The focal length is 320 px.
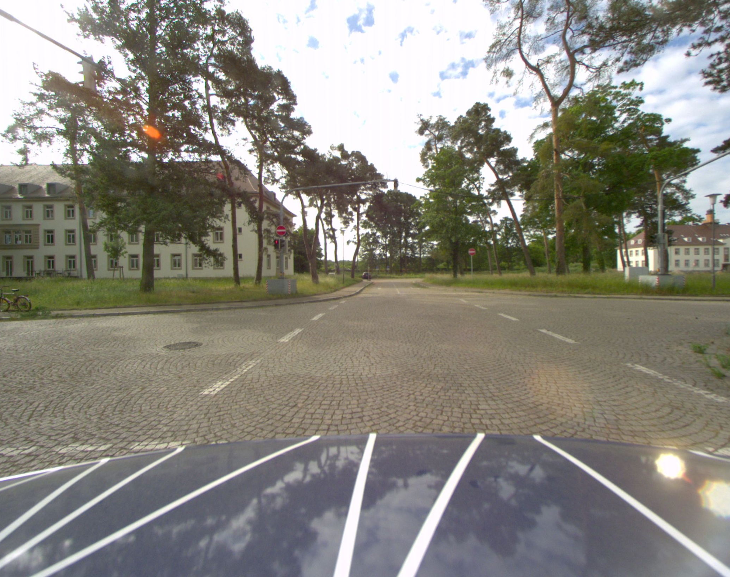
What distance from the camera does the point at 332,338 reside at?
26.1 feet

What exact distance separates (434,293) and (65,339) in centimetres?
1859

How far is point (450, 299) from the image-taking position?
57.8 ft

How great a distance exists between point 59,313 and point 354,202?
19.8 meters

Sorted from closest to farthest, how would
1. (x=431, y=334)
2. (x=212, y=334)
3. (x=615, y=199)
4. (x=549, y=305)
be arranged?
(x=431, y=334) < (x=212, y=334) < (x=549, y=305) < (x=615, y=199)

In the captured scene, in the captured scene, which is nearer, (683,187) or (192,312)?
(192,312)

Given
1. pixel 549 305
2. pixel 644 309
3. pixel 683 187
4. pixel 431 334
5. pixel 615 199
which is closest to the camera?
pixel 431 334

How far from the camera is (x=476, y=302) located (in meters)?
15.8

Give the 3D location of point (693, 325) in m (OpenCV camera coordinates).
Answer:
(9.33, 1.04, 8.85)

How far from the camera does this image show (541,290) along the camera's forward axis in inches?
832

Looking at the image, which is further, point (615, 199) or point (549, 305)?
point (615, 199)

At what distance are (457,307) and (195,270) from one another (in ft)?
132

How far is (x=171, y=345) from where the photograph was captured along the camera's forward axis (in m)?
7.68

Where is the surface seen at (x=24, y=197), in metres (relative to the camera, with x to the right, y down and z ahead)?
(-46.37, -12.53, 44.53)

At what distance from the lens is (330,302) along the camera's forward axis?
17.9 metres

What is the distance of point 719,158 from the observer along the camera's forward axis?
14.5 metres

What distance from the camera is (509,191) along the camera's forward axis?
32.5 m

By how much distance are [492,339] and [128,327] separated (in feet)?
34.9

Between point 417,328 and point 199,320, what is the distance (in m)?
7.74

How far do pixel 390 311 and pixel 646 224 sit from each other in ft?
218

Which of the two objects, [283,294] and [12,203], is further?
[12,203]

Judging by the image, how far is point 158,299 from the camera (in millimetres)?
17038

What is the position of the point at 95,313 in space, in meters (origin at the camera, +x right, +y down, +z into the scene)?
(-11.10, 0.99, 13.58)
